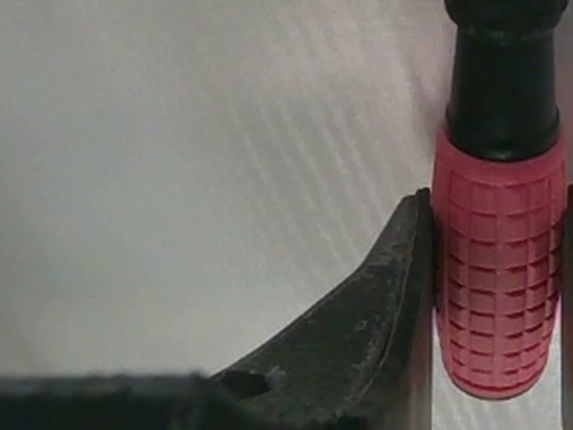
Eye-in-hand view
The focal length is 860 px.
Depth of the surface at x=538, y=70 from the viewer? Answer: 11.0cm.
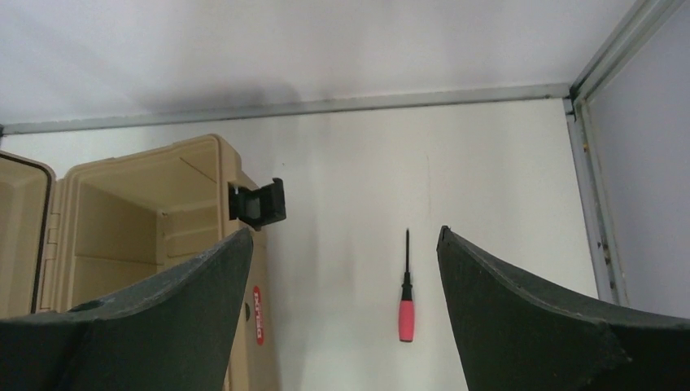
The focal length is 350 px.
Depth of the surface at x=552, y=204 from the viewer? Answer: 52.6cm.
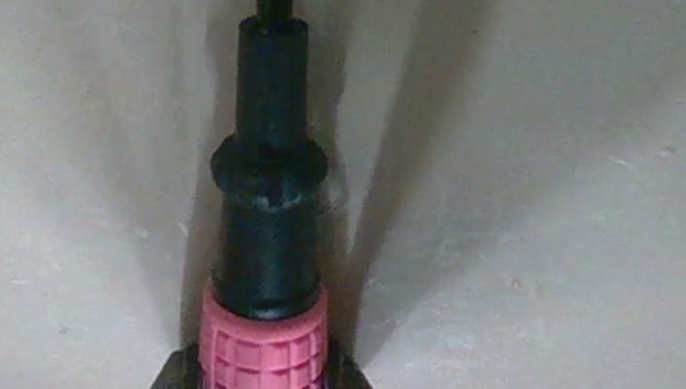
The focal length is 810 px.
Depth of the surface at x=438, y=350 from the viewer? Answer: 14.4cm.
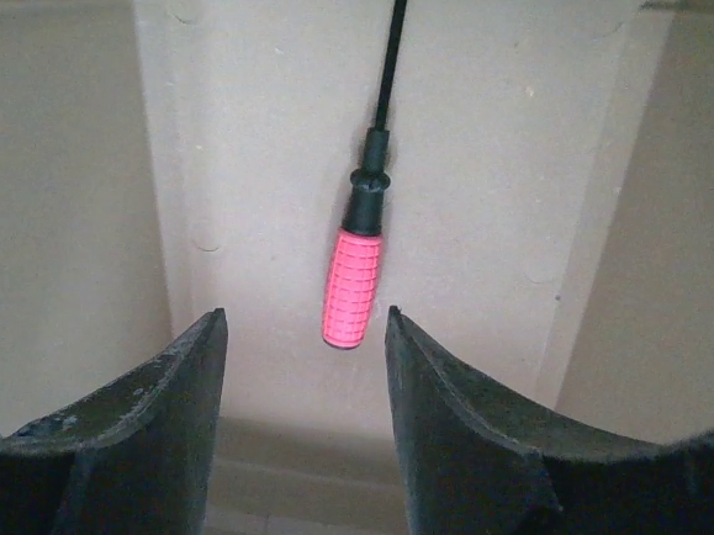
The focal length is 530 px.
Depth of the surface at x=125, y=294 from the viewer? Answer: 21.5cm.
